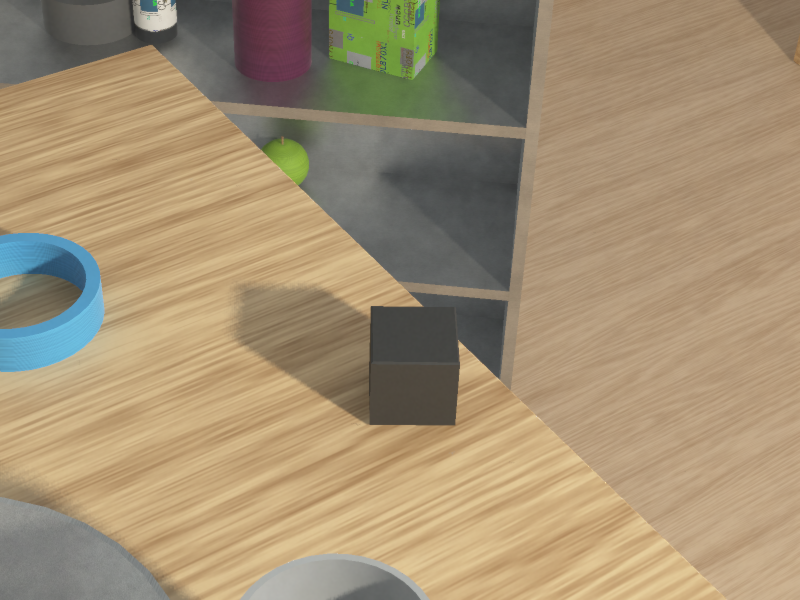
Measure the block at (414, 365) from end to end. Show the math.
Real size ≈ 6.1 cm
Endpoints: (413, 424), (415, 307)
Size in the image = √((415 − 413)² + (424 − 307)²) = 117 px
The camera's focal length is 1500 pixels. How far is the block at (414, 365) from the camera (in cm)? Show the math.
Depth = focal length × real size / size in the image = 1500 × 6.1 / 117 = 78.2 cm
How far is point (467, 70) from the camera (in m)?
1.587
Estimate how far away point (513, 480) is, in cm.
75.7
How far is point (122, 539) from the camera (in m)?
0.719
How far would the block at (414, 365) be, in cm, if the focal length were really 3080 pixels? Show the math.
Depth = focal length × real size / size in the image = 3080 × 6.1 / 117 = 160.6 cm
